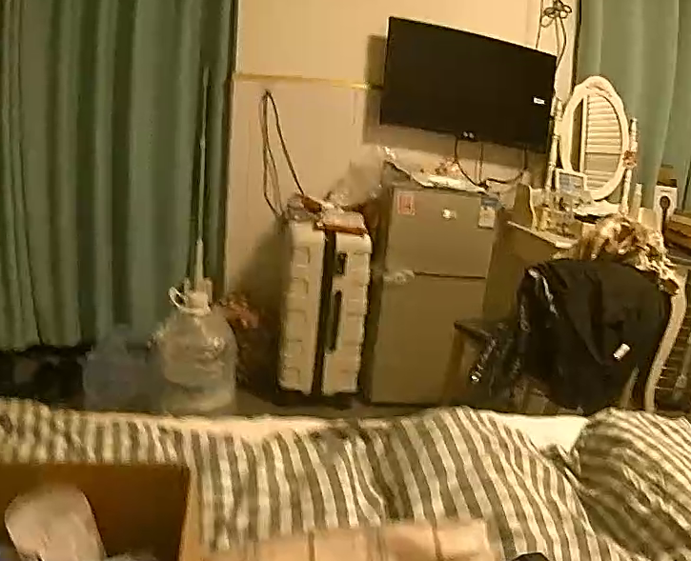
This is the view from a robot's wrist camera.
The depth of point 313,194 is 89.4 inches.
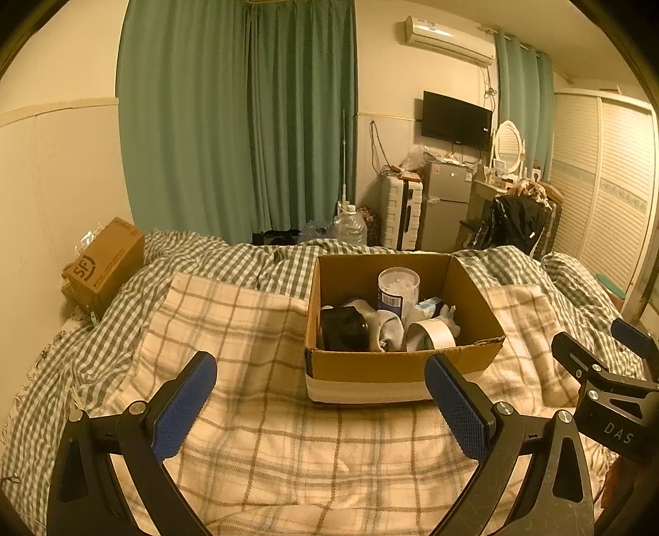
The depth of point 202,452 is 8.5 inches.
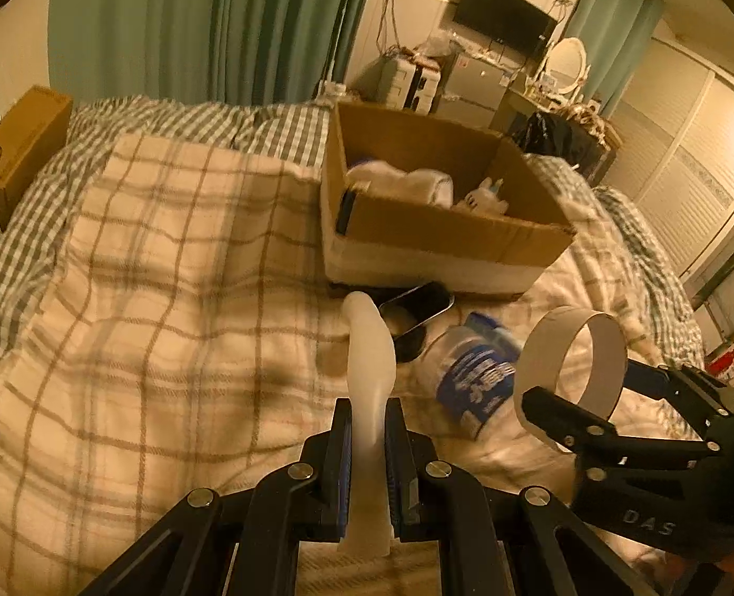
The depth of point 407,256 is 9.5 inches.
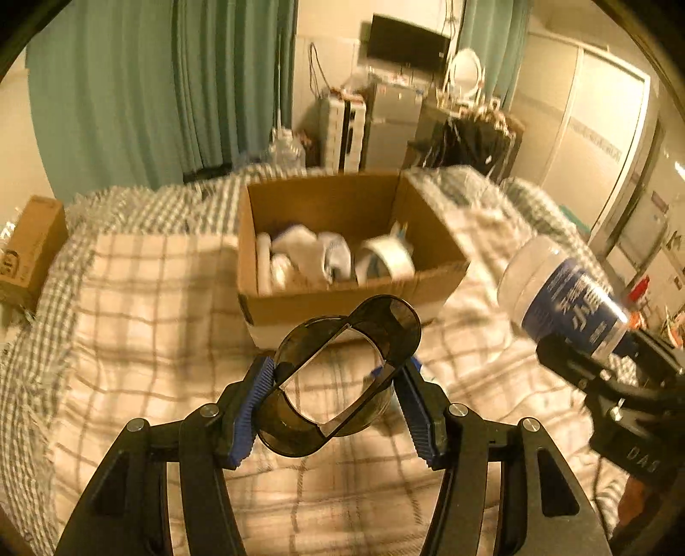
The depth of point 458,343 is 11.3 inches.
